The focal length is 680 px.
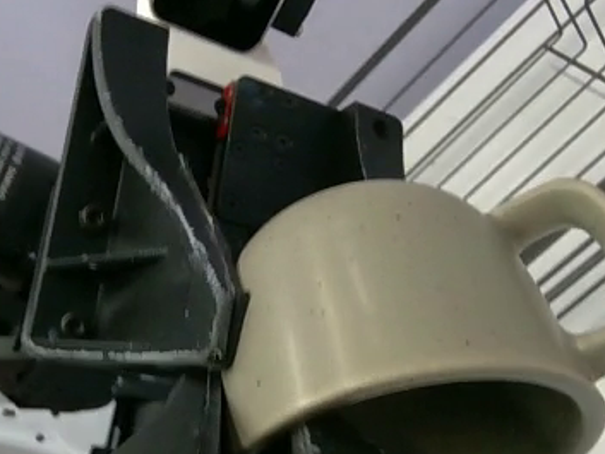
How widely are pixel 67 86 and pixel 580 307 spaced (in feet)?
1.510

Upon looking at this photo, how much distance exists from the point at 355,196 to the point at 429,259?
0.069 ft

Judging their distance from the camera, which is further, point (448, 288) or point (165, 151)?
point (165, 151)

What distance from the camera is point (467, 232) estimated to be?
12.7cm

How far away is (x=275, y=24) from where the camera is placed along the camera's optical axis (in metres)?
0.242

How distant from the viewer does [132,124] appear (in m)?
0.167

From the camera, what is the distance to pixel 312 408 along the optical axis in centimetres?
10.0

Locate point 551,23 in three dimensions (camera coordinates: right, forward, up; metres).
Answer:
(0.215, 0.609, 0.176)

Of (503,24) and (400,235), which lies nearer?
(400,235)

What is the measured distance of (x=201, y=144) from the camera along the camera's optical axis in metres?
0.224

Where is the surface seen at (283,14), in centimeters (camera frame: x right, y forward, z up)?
(-0.7, 24.1, 7.4)

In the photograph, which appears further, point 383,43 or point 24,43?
point 383,43

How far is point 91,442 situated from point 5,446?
0.054 metres

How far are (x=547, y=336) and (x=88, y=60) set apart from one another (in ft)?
0.471

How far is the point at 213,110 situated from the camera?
0.224 m

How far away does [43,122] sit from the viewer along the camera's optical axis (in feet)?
2.022

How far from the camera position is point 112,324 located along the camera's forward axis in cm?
16.3

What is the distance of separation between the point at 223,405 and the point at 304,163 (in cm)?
12.8

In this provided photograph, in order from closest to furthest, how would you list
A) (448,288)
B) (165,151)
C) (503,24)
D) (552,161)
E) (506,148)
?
(448,288)
(165,151)
(552,161)
(506,148)
(503,24)

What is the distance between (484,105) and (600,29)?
10.5cm

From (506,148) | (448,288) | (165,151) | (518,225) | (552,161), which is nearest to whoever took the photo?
(448,288)

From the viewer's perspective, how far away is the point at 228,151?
0.704 feet

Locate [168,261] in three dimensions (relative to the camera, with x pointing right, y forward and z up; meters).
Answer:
(-0.030, 0.148, -0.008)
